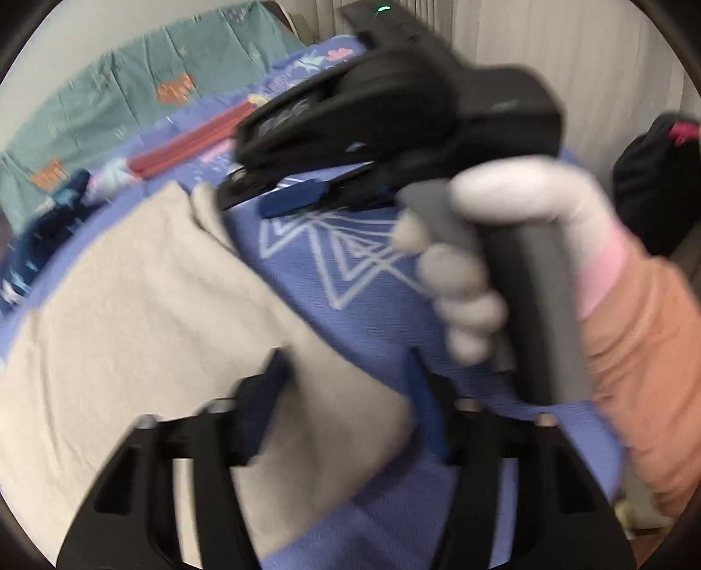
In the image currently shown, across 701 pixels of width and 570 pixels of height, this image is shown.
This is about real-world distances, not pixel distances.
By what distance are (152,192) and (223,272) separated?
191mm

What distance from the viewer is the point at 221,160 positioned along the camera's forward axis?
0.799ft

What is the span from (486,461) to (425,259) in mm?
77

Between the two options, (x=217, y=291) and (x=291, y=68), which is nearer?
(x=217, y=291)

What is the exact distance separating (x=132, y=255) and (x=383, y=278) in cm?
19.3

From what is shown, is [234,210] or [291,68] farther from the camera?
[291,68]

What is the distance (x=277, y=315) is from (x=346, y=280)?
44 mm

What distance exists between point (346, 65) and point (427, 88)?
0.03 metres

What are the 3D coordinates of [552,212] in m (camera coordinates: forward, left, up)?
(0.068, -0.068, 0.024)

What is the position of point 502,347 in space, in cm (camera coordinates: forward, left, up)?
(9.5, -6.4, -2.5)

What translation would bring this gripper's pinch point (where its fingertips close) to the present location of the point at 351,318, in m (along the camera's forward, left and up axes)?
(0.007, -0.002, 0.018)

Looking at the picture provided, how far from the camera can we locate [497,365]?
0.10m

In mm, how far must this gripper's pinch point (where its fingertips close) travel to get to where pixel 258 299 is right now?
55

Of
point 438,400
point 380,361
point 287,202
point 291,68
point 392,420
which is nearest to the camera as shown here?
point 438,400

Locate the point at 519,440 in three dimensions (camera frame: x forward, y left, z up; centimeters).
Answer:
(6.1, -5.4, -4.9)

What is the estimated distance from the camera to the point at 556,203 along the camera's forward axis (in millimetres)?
65

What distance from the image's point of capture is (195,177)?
0.758ft

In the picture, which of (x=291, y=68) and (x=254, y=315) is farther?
(x=291, y=68)

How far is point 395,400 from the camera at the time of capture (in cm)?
10.6

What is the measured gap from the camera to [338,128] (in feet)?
0.25

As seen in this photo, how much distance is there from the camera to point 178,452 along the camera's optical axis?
63 mm

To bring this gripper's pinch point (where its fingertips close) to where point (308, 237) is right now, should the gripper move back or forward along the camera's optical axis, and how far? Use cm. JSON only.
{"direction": "forward", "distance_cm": 3.9}

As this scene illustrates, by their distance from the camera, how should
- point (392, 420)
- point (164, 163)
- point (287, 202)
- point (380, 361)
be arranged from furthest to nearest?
point (164, 163), point (287, 202), point (380, 361), point (392, 420)

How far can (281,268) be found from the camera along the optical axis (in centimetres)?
15.9

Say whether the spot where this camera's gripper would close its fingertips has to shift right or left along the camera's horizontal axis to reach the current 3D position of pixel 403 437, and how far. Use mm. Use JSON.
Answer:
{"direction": "right", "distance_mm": 24}

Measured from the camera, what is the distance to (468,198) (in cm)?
7.6

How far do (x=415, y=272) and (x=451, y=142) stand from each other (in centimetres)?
8.6
